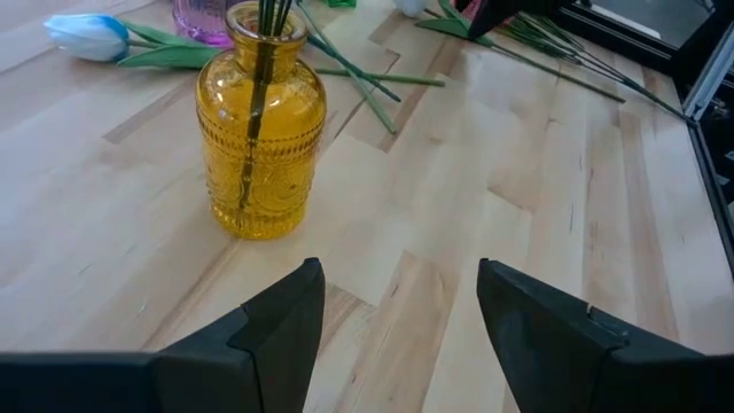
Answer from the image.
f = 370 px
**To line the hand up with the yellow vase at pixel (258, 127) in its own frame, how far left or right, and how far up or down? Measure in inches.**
left: 2.5 / up: 1.3

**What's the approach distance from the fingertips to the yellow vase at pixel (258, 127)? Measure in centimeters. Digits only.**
8.1

